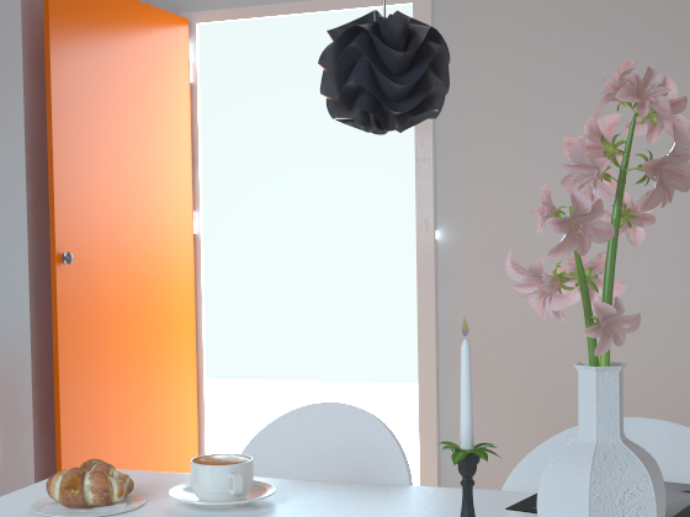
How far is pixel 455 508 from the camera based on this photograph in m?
1.56

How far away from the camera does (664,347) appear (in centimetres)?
376

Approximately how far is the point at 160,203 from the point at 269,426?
2074 mm

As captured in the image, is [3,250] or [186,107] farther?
[186,107]

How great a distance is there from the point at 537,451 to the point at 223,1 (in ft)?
9.36

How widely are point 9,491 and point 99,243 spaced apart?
86 centimetres

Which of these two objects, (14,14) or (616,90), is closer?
(616,90)

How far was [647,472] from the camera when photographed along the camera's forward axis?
1.19m

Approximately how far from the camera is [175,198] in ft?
13.3

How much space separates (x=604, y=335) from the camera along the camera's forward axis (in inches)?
47.5

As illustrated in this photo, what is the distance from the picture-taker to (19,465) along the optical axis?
3.43 meters

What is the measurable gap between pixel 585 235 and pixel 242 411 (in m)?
13.8

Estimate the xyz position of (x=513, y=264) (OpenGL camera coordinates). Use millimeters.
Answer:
(183, -6, -1207)

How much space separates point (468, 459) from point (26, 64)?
8.45 feet

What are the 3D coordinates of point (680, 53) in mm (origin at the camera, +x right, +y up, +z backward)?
(1117, 683, -3730)

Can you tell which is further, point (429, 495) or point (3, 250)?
point (3, 250)

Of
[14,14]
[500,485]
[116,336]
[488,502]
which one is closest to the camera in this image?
[488,502]

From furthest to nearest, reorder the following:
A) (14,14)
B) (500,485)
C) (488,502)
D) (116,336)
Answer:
(500,485)
(116,336)
(14,14)
(488,502)

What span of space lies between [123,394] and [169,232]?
0.65 m

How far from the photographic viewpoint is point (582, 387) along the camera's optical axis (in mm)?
1237

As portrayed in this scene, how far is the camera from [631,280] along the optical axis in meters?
3.78

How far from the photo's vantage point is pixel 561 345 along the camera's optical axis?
3.85m

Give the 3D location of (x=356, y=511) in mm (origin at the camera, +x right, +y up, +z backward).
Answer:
(17, -361, -1547)
